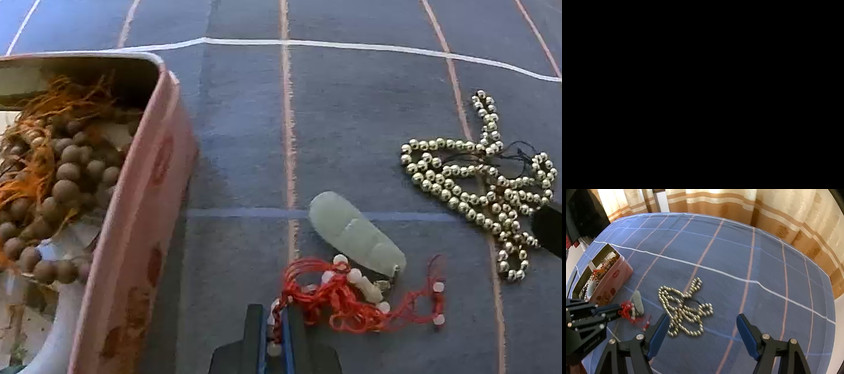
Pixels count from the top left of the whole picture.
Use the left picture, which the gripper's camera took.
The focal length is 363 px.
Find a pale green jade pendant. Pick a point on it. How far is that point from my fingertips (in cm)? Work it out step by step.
Where the fingertips would meet: at (269, 315), depth ≈ 13.1 cm
Pale green jade pendant: at (355, 237), depth ≈ 13.3 cm
Forward = object depth - fingertip depth = 13.3 - 13.1 = 0.2 cm
Right of the fingertips ≈ 3.2 cm
Down from the fingertips ≈ -2.9 cm
Straight-line distance = √(forward² + right² + down²) = √(0.2² + 3.2² + (-2.9)²) = 4.3 cm
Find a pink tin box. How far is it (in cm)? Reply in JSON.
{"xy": [131, 240], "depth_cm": 10.3}
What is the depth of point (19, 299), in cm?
13.0
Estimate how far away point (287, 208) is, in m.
0.143
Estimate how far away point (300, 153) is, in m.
0.150
